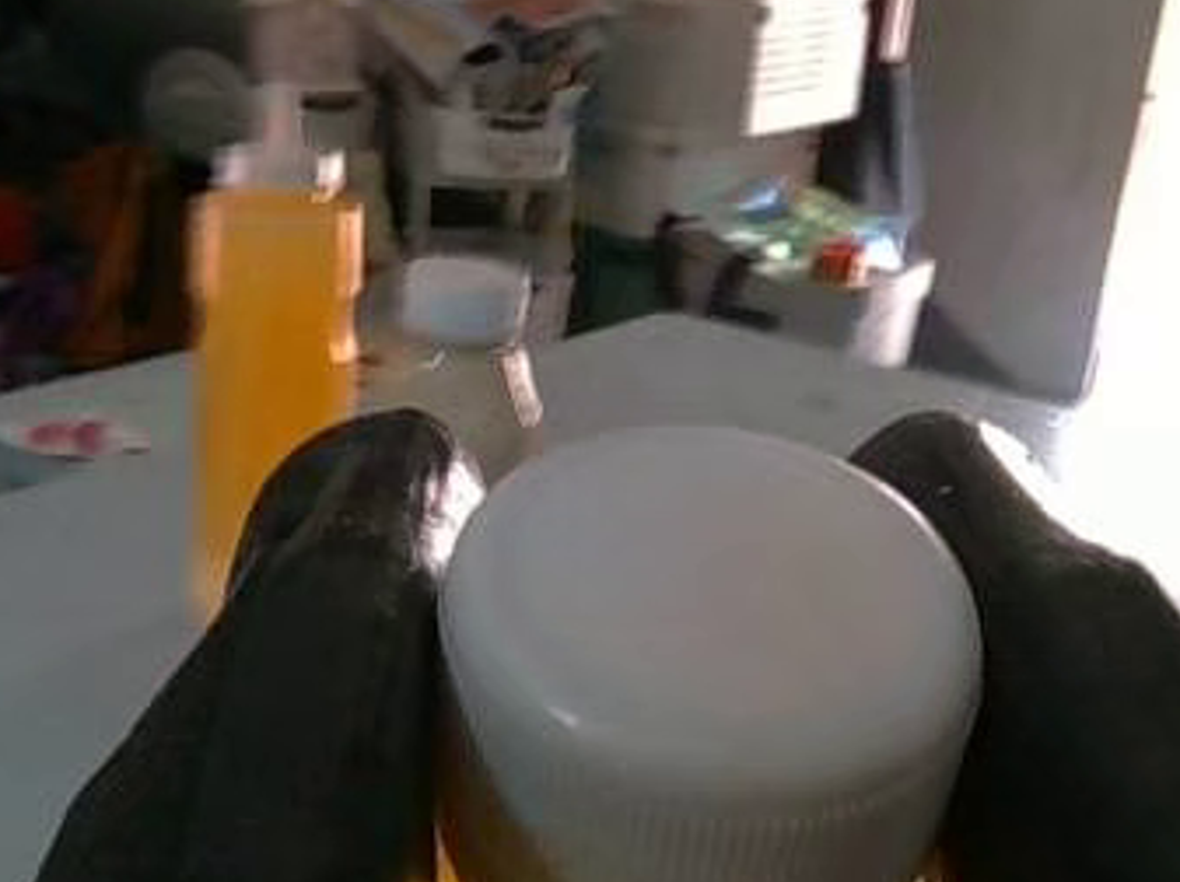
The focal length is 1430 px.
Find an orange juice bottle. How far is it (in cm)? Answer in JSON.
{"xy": [274, 232], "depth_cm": 43.8}
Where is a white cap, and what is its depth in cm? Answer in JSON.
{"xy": [709, 638], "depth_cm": 6.9}
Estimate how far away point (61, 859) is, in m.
0.061
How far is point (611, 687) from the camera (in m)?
0.067
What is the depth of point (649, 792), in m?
0.064
